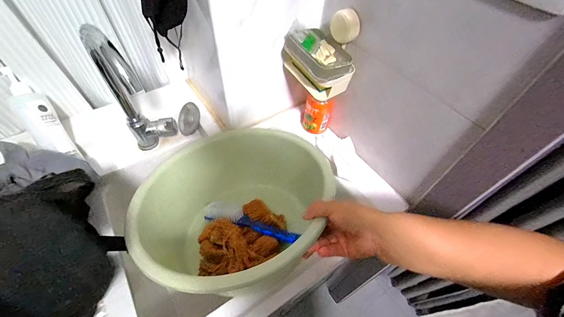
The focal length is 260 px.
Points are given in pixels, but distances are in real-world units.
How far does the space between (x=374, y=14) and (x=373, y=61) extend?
0.08 metres

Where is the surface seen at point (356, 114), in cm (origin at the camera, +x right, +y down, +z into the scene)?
(16.7, -9.9, 58.1)

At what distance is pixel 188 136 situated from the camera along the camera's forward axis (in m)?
0.66

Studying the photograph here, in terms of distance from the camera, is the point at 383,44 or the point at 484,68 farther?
the point at 383,44

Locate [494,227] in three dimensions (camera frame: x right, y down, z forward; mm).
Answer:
(253, 82, 308)

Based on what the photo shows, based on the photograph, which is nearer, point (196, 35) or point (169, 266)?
point (169, 266)

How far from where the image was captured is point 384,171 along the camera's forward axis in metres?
0.59

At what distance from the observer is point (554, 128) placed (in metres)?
0.38

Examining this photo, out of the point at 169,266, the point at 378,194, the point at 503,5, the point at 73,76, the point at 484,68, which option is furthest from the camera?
the point at 73,76

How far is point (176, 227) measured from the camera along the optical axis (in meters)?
0.51

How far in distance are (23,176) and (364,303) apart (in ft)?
4.42

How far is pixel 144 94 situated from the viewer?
27.86 inches

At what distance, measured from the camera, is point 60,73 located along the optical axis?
562 millimetres

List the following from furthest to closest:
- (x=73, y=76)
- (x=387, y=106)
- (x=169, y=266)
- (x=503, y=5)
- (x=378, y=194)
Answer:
(x=73, y=76) > (x=378, y=194) > (x=387, y=106) > (x=169, y=266) > (x=503, y=5)

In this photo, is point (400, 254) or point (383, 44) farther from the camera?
point (383, 44)

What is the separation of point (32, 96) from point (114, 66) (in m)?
0.32

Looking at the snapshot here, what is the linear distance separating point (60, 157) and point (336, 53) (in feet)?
1.91

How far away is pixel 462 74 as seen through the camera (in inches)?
16.08

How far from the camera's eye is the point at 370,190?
0.57 m

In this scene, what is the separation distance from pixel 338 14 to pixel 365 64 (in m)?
0.11

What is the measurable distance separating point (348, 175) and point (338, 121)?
135 millimetres

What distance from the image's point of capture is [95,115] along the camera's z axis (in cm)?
64.9

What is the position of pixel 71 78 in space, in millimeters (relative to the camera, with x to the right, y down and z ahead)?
(-511, -195, 626)
